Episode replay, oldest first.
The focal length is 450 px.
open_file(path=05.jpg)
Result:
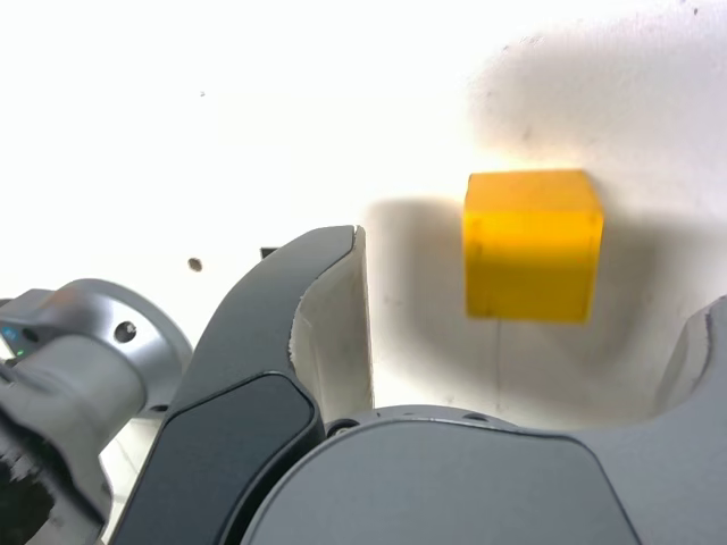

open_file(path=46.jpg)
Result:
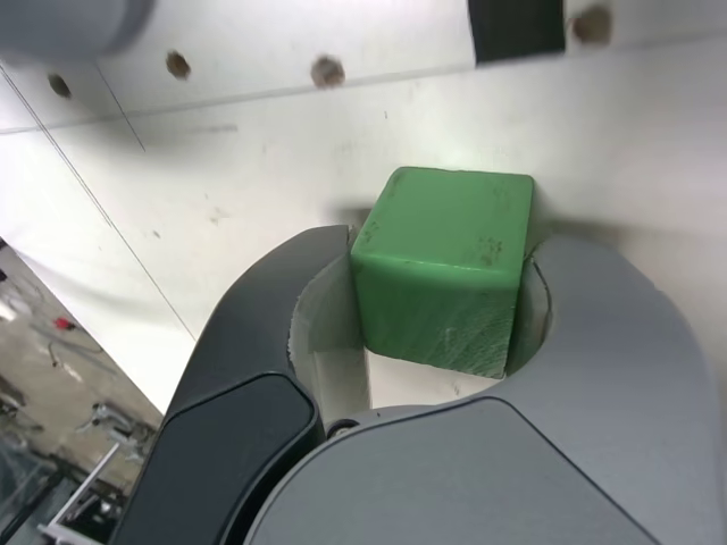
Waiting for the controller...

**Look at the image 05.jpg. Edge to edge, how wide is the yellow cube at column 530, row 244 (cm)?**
4.1 centimetres.

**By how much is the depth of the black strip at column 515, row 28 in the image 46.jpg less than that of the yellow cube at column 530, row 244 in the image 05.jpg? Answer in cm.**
3.8 centimetres.

